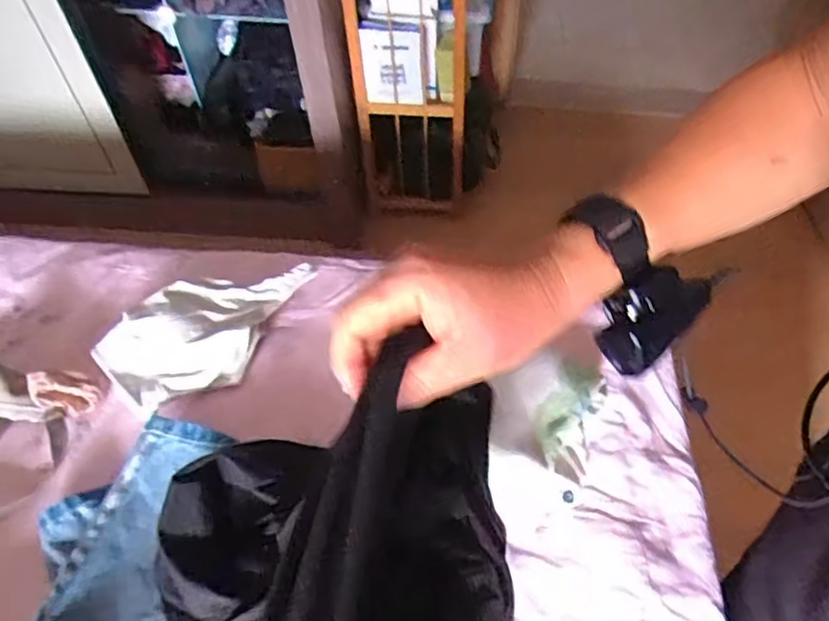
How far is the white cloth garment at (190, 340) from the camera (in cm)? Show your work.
Endpoints: (92, 357), (316, 275)
True size ≈ 27.8 cm
Apparent size = sqrt((316 - 92)^2 + (357 - 275)^2) = 239 px
Focal length ≈ 630 px
Depth = focal length * true size / apparent size = 630 * 27.8 / 239 = 73.3 cm
